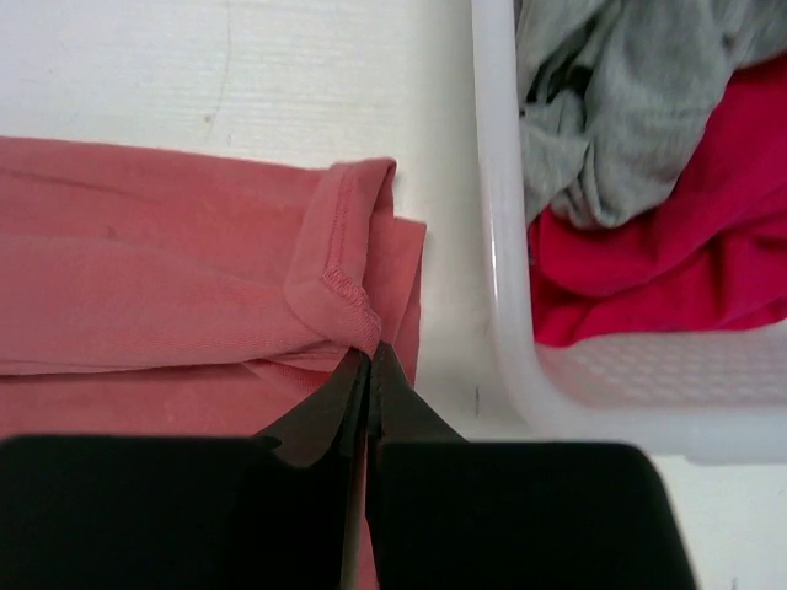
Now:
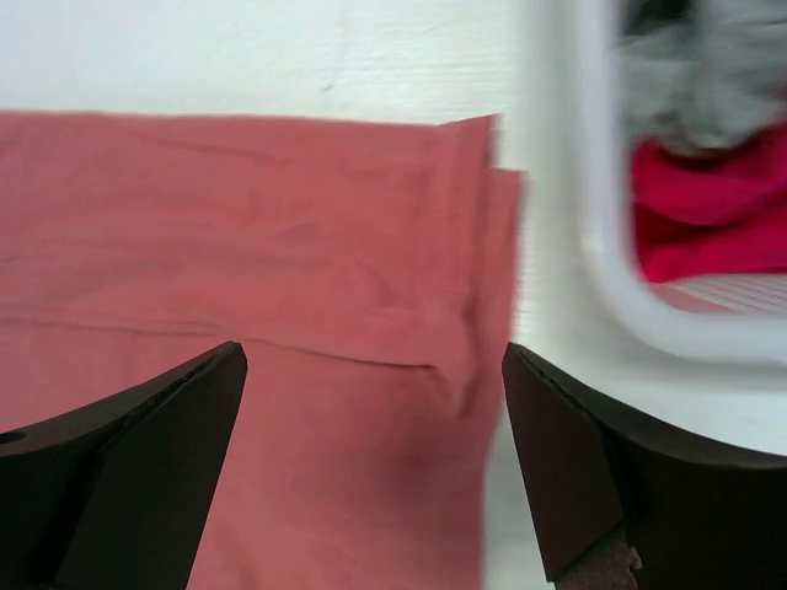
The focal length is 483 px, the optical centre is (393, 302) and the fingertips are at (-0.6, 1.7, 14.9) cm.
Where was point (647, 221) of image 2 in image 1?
[545, 288]
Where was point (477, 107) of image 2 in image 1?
[376, 151]
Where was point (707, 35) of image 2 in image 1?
[602, 117]
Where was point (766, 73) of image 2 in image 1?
[658, 158]
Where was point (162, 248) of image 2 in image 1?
out of view
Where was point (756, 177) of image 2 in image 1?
[646, 255]
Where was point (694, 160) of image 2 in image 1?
[589, 231]
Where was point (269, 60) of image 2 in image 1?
[137, 80]
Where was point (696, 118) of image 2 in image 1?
[591, 194]
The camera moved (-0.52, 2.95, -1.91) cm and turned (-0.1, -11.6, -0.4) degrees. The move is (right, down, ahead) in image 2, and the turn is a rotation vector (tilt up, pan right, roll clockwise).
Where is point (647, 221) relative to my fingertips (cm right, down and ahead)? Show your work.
In image 1: (545, 288)
Lens distortion: small
Without the rotation = (545, 288) rotated by (0.1, 11.6, 0.4) degrees = (662, 287)
Parallax in y = 287 - 221 = 66 px
Pixels from centre = 287 - 302 = -15 px
Depth = (focal length * move down - pixels from centre * move ahead) / parallax = (483 * 2.95 - (-15) * (-1.91)) / 66 = (1424.85 - 28.65) / 66 = 1396.2 / 66 = 21.2 cm
Right of the camera = (x - centre x) * depth / focal length = (647 - 393) * 21.2 / 483 = 11.1 cm
Down from the camera = (y - centre y) * depth / focal length = (221 - 302) * 21.2 / 483 = -3.6 cm
From the fingertips = (right, down, depth) - fingertips = (11.1, -3.6, 21.2) - (-0.6, 1.7, 14.9) = (11.7, -5.3, 6.3) cm
Between the fingers? no
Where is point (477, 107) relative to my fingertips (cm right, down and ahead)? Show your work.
In image 1: (376, 151)
Lens distortion: small
Without the rotation = (376, 151) rotated by (0.1, 11.6, 0.4) degrees = (476, 148)
Parallax in y = 148 - 107 = 41 px
Pixels from centre = 148 - 302 = -154 px
Depth = (focal length * move down - pixels from centre * move ahead) / parallax = (483 * 2.95 - (-154) * (-1.91)) / 41 = (1424.85 - 294.14) / 41 = 1130.71 / 41 = 27.6 cm
Right of the camera = (x - centre x) * depth / focal length = (477 - 393) * 27.6 / 483 = 4.8 cm
Down from the camera = (y - centre y) * depth / focal length = (107 - 302) * 27.6 / 483 = -11.1 cm
From the fingertips = (right, down, depth) - fingertips = (4.8, -11.1, 27.6) - (-0.6, 1.7, 14.9) = (5.4, -12.8, 12.7) cm
Between the fingers? no
